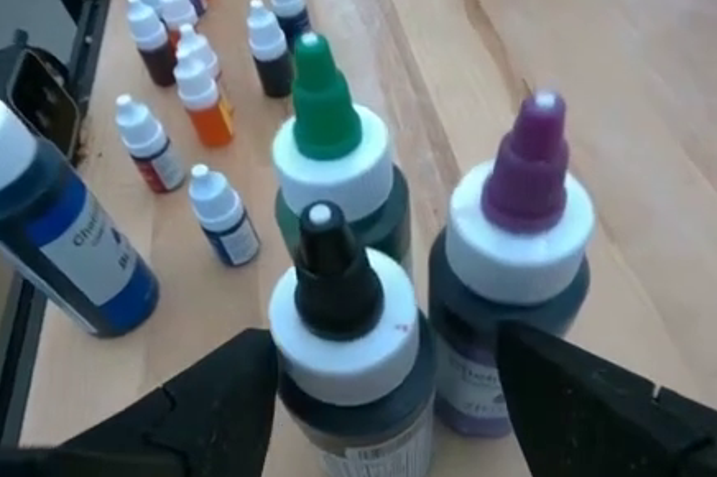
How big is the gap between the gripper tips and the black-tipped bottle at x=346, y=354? approx. 0.018 metres
